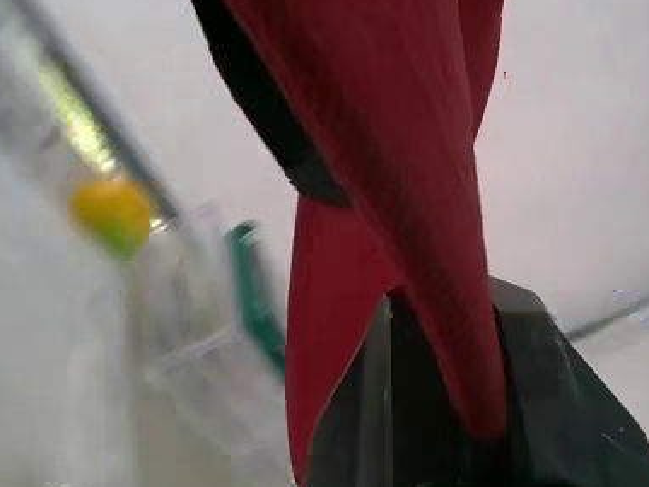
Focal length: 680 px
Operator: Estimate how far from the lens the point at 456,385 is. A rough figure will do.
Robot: The estimated depth of the point at 456,385 from the camera is 6 centimetres.
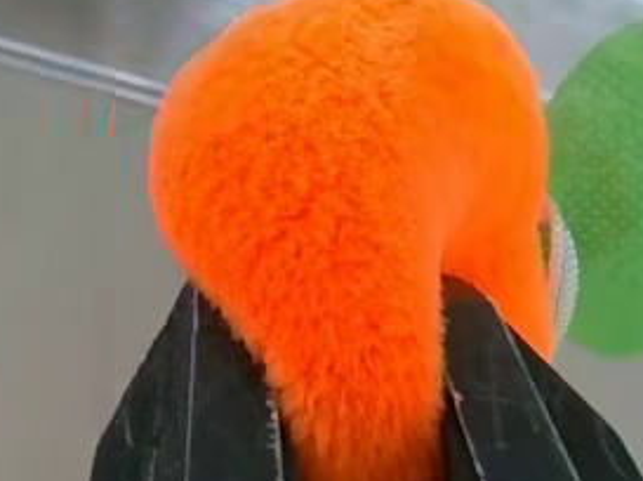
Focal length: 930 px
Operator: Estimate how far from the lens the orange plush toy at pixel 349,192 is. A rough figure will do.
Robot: The estimated depth of the orange plush toy at pixel 349,192 from the camera is 7 centimetres.
